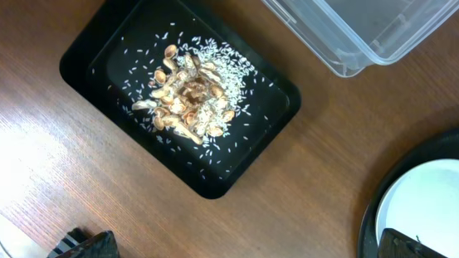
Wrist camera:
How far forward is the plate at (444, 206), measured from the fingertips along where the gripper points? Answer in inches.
9.3
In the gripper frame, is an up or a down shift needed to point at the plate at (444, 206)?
down
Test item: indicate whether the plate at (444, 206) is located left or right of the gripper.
right
